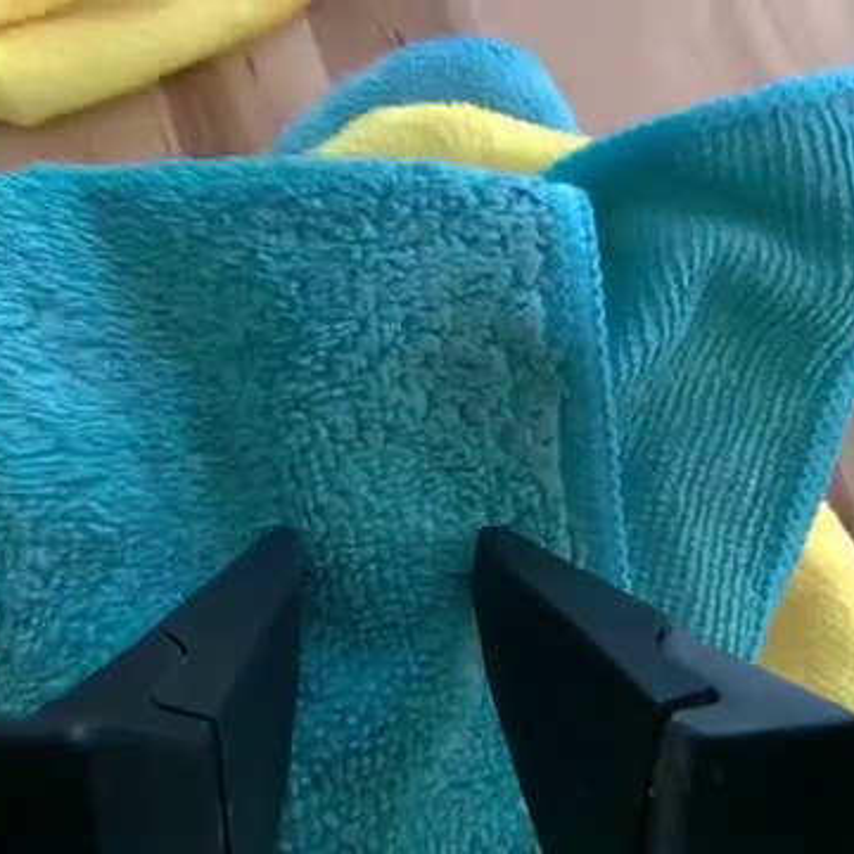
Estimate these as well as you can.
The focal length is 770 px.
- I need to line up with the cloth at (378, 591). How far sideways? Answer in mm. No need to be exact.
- 3 millimeters left
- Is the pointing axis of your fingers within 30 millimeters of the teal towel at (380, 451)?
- yes
